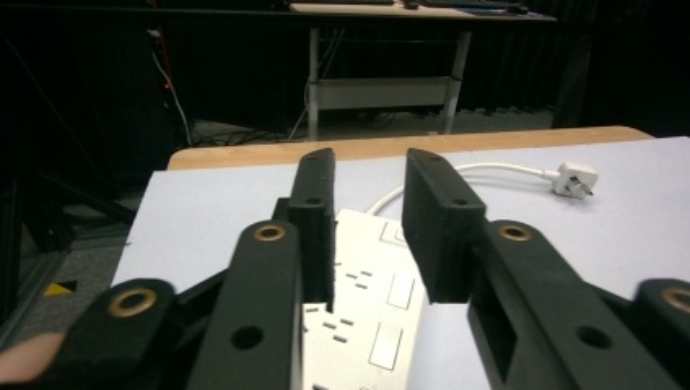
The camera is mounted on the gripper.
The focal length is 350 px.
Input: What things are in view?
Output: A white power strip with a cord and plug, a table with a white covering, a black gripper, and a desk in the background are in view.
Input: What depth would a depth sensor at the camera report for the white power strip at (370, 309), in m? Use a full sentence.
Output: From the look of it, the white power strip at (370, 309) is 0.229 meters from the camera.
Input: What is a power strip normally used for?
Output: It is used to supply electricity to several devices from one outlet.
Input: Give the 3D distance separating point (373, 160) and point (659, 164). Measure in m. Use a full sentence.
Output: The direct distance between point (373, 160) and point (659, 164) works out to 0.409 meters.
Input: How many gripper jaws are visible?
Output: There are two gripper jaws visible.
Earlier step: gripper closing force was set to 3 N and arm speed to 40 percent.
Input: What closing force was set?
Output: The closing force was set to 3 N.
Input: Report the depth value at point (659, 164). Measure in m. Use a full sentence.
Output: Point (659, 164) sits 0.495 meters from the camera.
